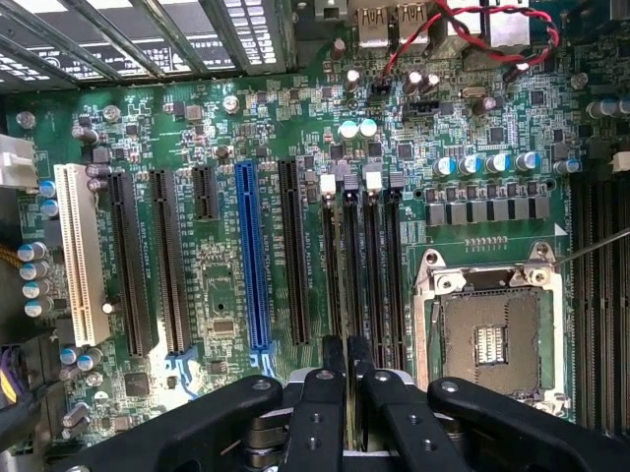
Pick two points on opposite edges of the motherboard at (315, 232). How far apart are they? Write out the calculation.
Actual span ≈ 26.4 cm
Opposite edges: (46, 245), (572, 220)
Apparent span = sqrt((572 - 46)^2 + (245 - 220)^2) = 527 px
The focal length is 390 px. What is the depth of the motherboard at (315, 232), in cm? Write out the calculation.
Depth = focal length * actual span / apparent span = 390 * 26.4 / 527 = 19.5 cm
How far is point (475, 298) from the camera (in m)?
0.20
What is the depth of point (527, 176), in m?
0.19
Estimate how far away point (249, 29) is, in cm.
14.3
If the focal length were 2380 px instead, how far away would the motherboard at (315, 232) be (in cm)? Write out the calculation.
Depth = focal length * actual span / apparent span = 2380 * 26.4 / 527 = 119.2 cm
